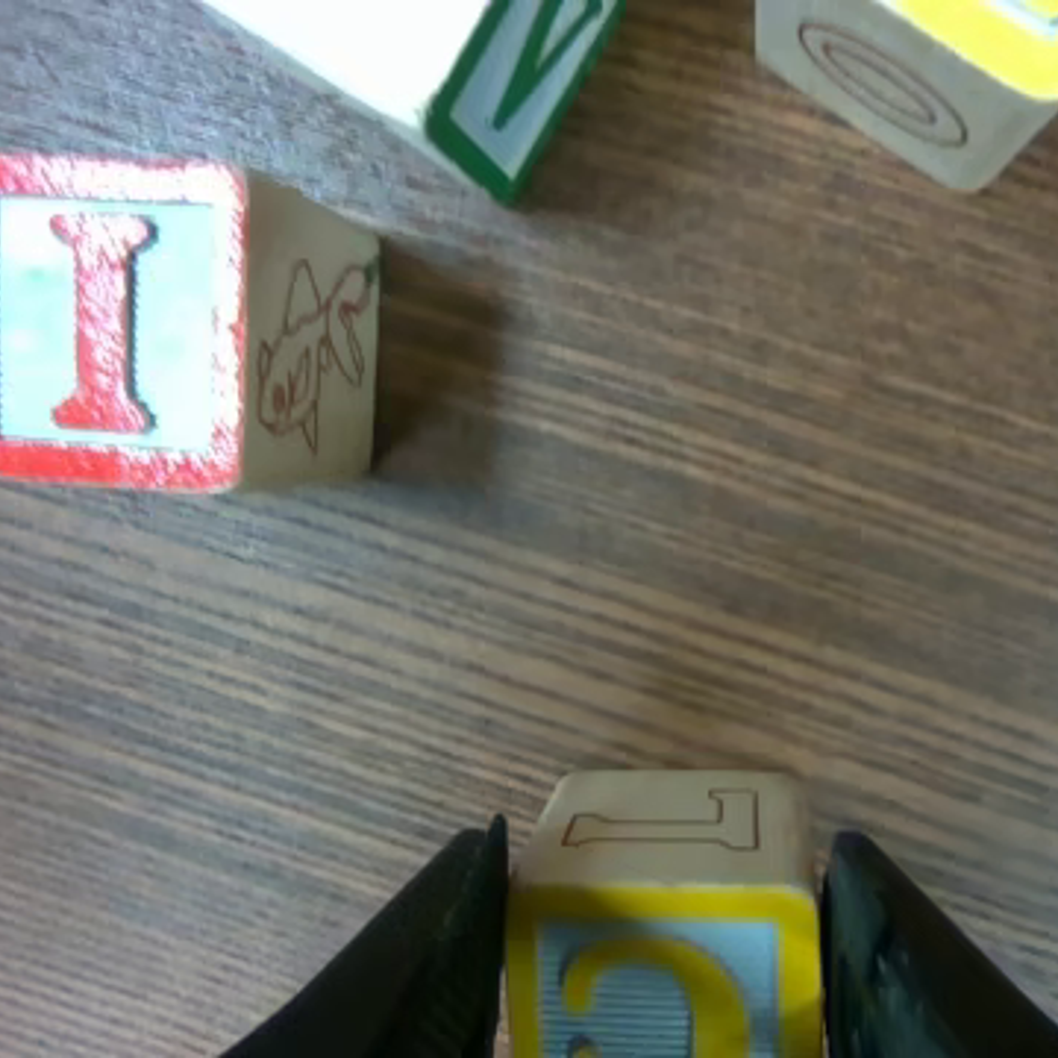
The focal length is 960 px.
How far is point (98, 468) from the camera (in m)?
0.088
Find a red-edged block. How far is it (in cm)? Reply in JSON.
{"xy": [160, 289], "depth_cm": 8.6}
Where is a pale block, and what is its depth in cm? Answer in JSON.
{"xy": [662, 886], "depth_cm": 8.5}
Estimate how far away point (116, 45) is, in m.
0.115
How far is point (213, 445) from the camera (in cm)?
8.8
